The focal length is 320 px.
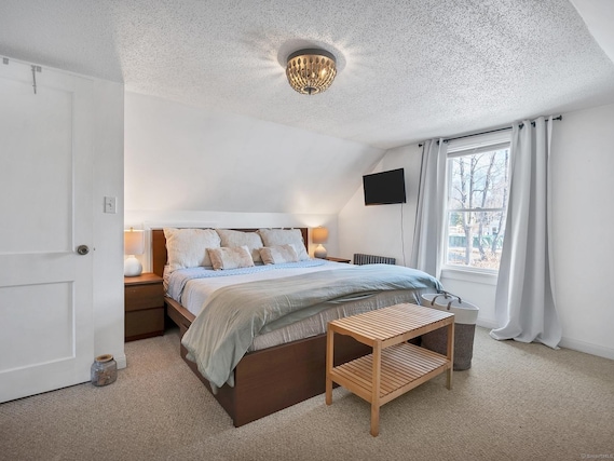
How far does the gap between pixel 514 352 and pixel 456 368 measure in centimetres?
82

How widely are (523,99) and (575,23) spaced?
1.16 metres

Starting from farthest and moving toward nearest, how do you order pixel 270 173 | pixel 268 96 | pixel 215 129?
pixel 270 173 → pixel 215 129 → pixel 268 96

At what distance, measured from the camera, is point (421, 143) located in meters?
4.26

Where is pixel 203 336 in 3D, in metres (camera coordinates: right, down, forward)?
(-0.67, 0.68, 2.03)

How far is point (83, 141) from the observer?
2221 mm

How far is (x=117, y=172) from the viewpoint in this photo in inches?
95.3

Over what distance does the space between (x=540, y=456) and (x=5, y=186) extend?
11.2ft

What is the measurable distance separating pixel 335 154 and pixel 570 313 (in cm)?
308

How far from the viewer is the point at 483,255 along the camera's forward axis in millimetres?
3813

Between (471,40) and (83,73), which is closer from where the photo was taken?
(471,40)

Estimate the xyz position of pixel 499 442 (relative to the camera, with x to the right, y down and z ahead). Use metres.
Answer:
(1.03, 1.14, 1.73)

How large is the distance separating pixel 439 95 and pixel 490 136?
1338mm

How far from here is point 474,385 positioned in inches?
91.8

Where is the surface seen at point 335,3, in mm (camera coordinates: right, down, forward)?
(135, -1107, 1556)

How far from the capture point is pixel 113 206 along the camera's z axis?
7.92 feet

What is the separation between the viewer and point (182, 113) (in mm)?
3028

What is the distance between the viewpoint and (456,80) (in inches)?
95.6

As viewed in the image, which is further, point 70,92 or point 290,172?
point 290,172

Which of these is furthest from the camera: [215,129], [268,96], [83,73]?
[215,129]

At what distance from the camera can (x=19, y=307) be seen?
202 centimetres

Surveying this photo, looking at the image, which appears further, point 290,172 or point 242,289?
point 290,172

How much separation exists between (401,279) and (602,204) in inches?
78.6
